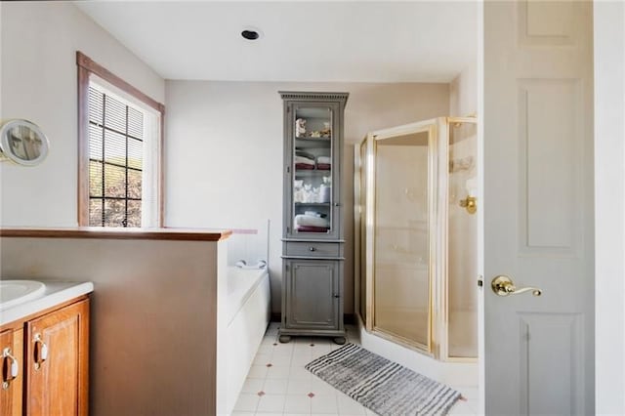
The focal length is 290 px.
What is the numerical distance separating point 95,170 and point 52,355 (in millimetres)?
1426

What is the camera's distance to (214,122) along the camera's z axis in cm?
290

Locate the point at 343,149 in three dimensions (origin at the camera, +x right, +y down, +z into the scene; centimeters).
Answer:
(27, -51, 248)

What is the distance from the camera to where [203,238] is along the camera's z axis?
51.0 inches

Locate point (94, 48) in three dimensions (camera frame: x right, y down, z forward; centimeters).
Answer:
(-152, -111, 199)

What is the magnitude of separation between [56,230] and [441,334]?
2347 millimetres

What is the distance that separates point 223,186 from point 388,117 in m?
1.82

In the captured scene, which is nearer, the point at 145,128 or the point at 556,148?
the point at 556,148

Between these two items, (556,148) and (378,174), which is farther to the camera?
(378,174)

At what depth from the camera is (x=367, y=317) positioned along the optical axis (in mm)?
2457

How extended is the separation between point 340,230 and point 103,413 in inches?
71.4

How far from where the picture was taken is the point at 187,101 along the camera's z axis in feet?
9.48

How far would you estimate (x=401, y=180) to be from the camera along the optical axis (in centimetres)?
244

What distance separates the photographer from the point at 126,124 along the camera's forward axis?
246 centimetres

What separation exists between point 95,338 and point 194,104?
2.29 metres

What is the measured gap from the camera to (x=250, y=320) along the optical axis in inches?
80.2

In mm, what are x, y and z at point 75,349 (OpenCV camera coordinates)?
(-1013, 603, 1221)

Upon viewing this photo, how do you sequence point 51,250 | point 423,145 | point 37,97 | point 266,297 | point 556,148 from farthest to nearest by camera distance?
point 266,297
point 423,145
point 37,97
point 51,250
point 556,148

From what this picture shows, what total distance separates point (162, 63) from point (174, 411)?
2665mm

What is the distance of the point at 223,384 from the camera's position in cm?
140

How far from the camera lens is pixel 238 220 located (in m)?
2.90

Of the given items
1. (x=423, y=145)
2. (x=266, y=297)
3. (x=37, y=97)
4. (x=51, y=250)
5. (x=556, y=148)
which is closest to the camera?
(x=556, y=148)
